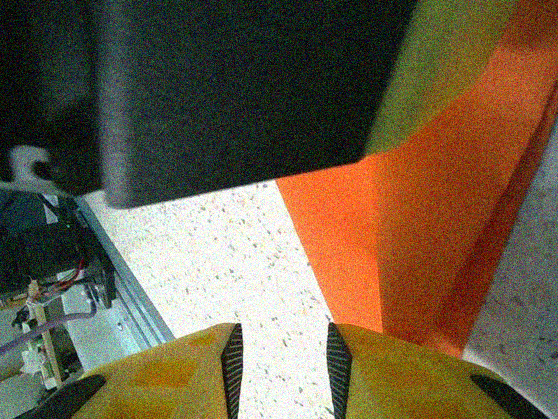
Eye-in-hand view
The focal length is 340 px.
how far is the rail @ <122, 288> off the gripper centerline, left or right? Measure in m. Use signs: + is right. -0.171
